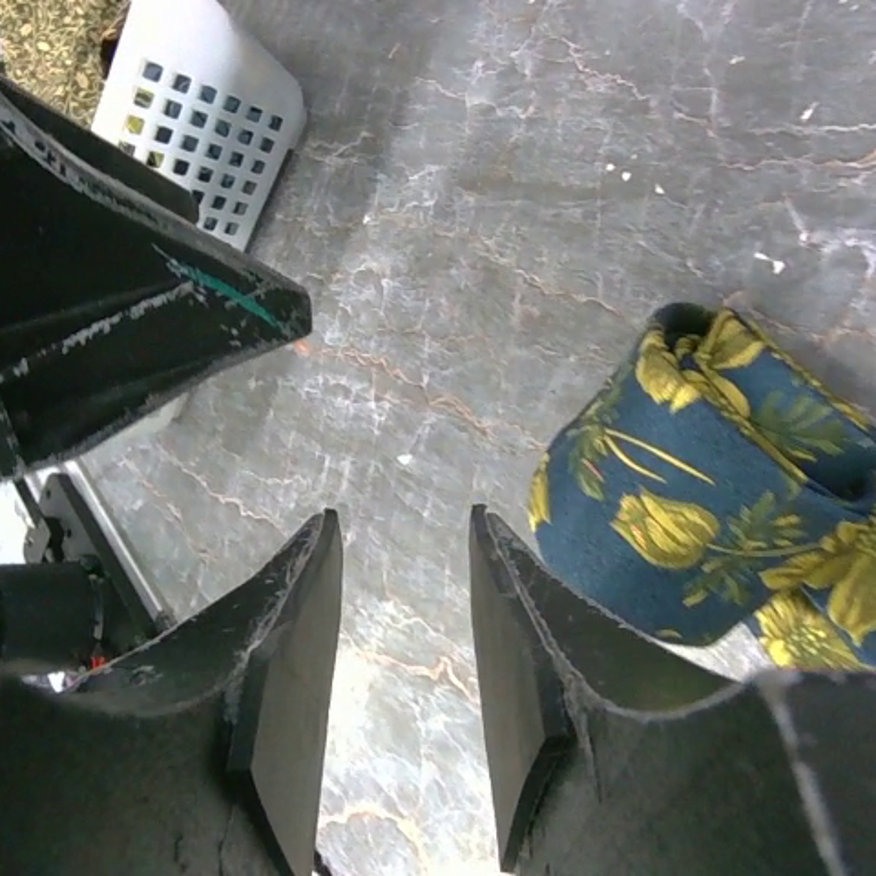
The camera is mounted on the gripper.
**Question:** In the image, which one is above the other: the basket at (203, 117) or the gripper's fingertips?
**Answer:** the basket at (203, 117)

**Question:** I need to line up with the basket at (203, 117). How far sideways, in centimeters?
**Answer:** 8.3 to the left

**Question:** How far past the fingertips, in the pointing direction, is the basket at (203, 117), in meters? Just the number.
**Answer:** 0.222

